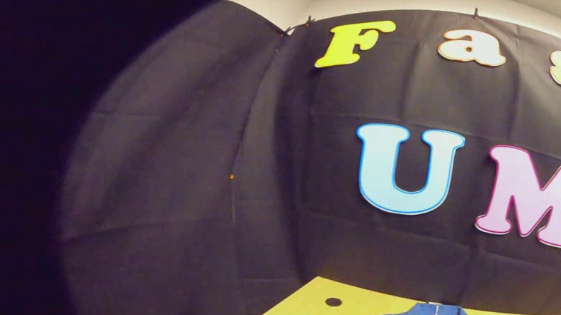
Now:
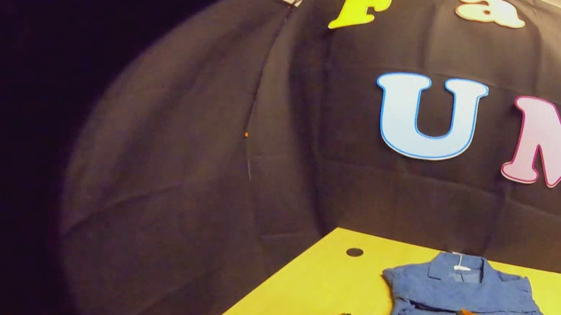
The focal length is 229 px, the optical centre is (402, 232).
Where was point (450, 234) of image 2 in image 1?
[426, 285]
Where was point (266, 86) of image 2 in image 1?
[255, 129]
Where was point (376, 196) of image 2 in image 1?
[354, 248]
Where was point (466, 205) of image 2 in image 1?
[441, 256]
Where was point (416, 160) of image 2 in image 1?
[393, 215]
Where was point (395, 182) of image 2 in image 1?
[372, 235]
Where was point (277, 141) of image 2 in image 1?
[262, 187]
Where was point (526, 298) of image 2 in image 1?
out of view
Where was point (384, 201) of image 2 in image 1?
[362, 253]
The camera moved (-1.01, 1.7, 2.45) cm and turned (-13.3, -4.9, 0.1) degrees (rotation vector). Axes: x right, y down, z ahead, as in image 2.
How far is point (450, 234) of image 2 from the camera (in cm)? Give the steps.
In image 1: (426, 285)
Lens distortion: too large to triangulate
Estimated depth ≈ 77.8 cm
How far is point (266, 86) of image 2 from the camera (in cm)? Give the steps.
In image 1: (255, 129)
Lens distortion: too large to triangulate
Estimated depth ≈ 58.1 cm
